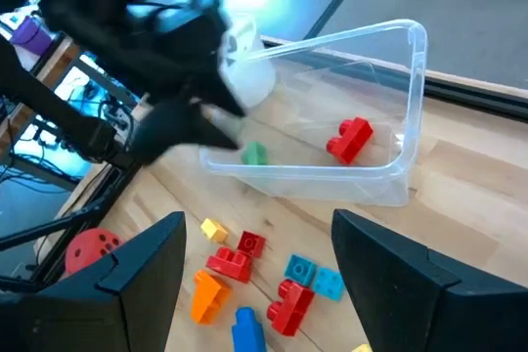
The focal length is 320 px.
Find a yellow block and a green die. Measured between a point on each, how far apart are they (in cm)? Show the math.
Yellow block: pixel (215, 233), depth ~ 51.5 cm
Green die: pixel (254, 153), depth ~ 54.2 cm
Offset across the image ~ 14.6 cm
Depth offset = 54.2 - 51.5 = 2.7 cm
Distance = sqrt(offset across the image**2 + depth offset**2) = sqrt(14.6**2 + 2.7**2) = 14.8 cm
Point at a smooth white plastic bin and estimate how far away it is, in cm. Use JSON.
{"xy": [348, 72], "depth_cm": 53.4}
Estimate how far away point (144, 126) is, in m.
0.262
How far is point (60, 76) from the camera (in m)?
1.468
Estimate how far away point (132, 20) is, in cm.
26.8
